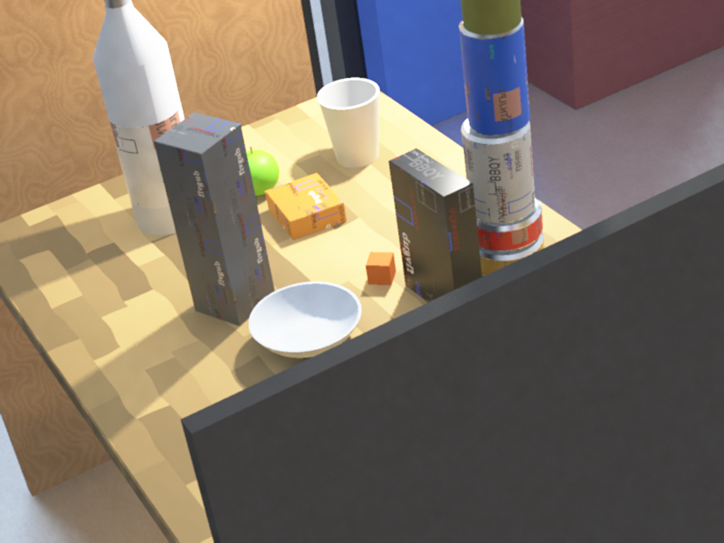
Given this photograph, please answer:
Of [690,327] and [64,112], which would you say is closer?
[690,327]

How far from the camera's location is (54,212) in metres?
1.837

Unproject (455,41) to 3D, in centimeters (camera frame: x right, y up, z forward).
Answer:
(20.1, 49.5, 303.8)

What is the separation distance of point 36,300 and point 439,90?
5.132 feet

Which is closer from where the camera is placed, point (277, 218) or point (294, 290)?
point (294, 290)

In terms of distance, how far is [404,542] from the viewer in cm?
120.6

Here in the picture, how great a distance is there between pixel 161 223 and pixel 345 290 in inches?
12.09

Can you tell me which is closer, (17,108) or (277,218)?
(277,218)

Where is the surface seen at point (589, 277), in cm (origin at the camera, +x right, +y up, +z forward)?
(18.9, -0.5, 117.3)

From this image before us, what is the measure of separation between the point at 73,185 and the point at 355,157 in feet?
1.618

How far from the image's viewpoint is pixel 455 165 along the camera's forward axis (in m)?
1.805

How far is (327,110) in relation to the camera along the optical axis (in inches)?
70.15

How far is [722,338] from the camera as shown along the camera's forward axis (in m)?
1.308

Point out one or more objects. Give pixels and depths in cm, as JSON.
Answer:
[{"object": "box", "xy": [434, 225], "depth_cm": 148.3}]

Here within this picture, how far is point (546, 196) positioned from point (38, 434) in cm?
113.1

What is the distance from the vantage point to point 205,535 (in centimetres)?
132.8

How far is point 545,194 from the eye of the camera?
111.67 inches

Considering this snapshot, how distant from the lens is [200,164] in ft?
4.801
